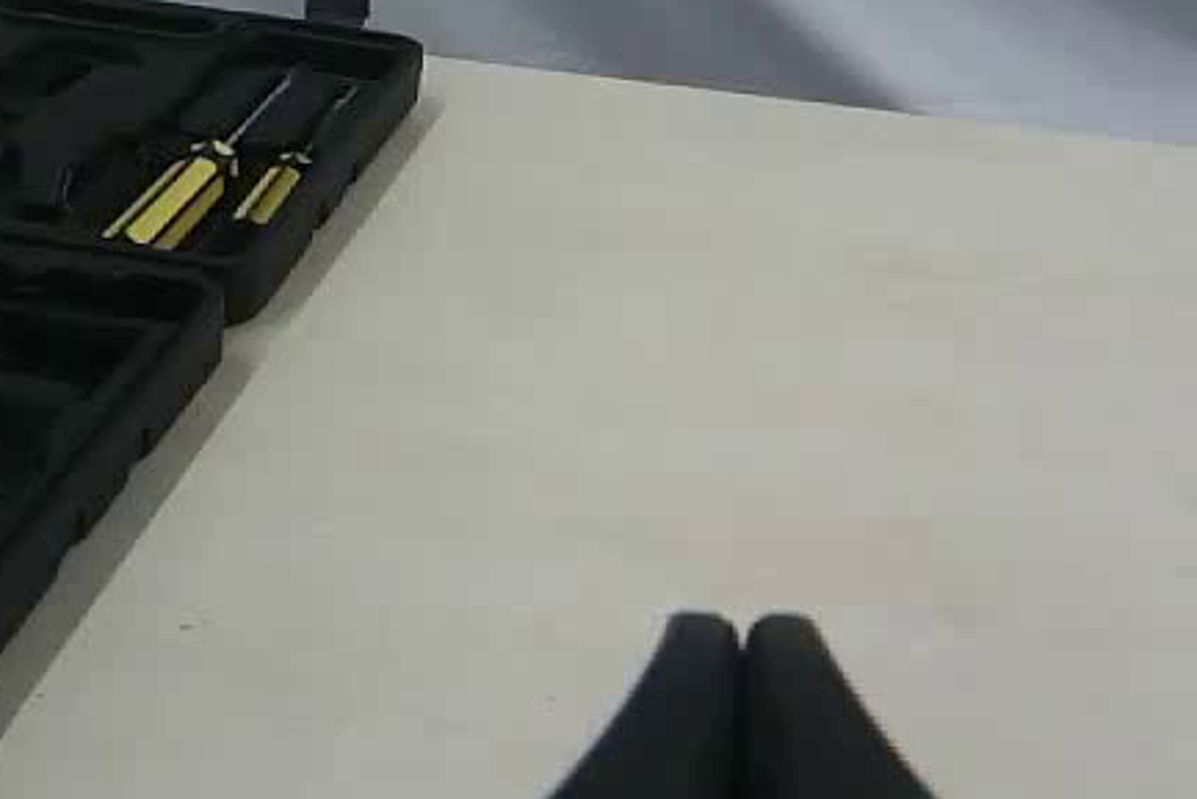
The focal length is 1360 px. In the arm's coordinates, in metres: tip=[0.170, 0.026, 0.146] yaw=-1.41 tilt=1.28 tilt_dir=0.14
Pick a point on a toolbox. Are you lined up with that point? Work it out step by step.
Toolbox: pixel (128, 416)
Going straight down, the gripper lands: below the picture
Error right in the picture ≈ -0.150 m
Error up in the picture ≈ 0.222 m
Picture right, in the arm's axes = (cos(yaw), sin(yaw)) = (cos(-1.41), sin(-1.41)) = (0.160, -0.987)
Picture up, in the arm's axes = (-sin(yaw), cos(yaw)) = (0.987, 0.160)
Move = error right × picture right + error up × picture up = -0.150 × (0.160, -0.987) + 0.222 × (0.987, 0.160) = (0.195, 0.184) m
Target = tip + move = (0.170, 0.026) + (0.195, 0.184) = (0.365, 0.210) m
Length of the move = √(0.195² + 0.184²) = 0.268 m
Lined up (within 0.02 m)? 0.268 ≥ 0.02, so no
